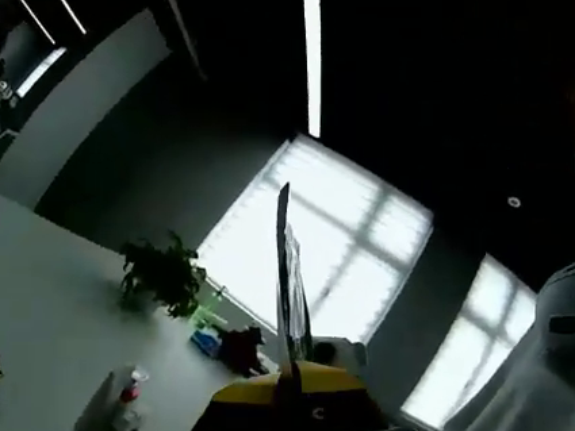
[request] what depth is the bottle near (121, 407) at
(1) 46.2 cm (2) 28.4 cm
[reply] 2
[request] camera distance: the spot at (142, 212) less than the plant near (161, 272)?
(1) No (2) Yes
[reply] 1
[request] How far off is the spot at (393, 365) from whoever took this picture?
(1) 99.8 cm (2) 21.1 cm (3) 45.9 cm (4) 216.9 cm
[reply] 4
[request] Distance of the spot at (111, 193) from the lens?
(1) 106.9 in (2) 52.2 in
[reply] 1
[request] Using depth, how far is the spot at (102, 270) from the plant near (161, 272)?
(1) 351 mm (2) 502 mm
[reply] 1
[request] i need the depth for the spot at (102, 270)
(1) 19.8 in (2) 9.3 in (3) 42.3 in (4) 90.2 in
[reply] 3
